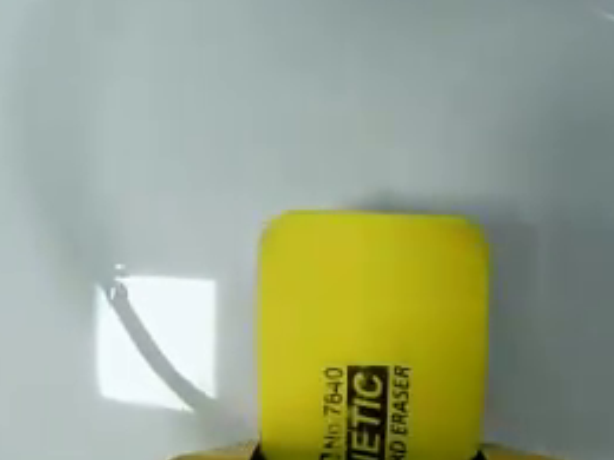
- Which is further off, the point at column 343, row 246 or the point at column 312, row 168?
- the point at column 312, row 168
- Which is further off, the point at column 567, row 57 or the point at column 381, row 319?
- the point at column 567, row 57
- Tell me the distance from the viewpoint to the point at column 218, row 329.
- ~0.140 m
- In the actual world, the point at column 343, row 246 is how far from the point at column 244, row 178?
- ~0.058 m
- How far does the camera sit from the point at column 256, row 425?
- ~0.137 m
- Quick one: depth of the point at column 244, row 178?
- ~0.143 m
